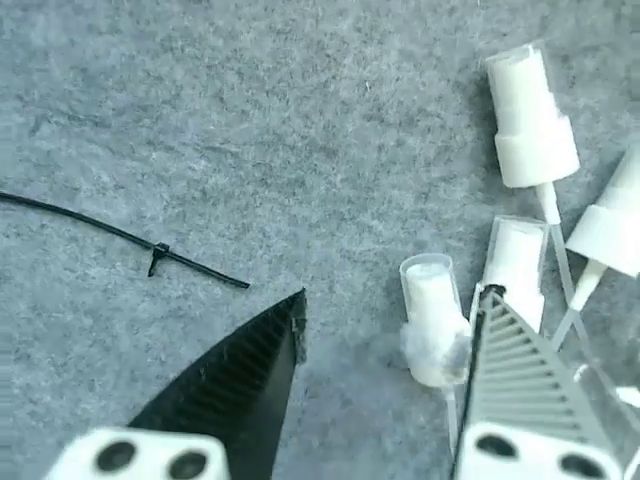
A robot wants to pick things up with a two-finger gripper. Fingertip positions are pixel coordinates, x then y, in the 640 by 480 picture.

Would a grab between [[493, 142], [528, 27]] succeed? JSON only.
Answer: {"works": false, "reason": "finger_hits_object"}

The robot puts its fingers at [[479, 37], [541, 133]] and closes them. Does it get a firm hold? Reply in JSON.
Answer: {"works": false, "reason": "finger_hits_object"}

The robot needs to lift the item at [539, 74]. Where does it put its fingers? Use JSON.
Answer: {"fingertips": [[453, 136], [581, 100]]}

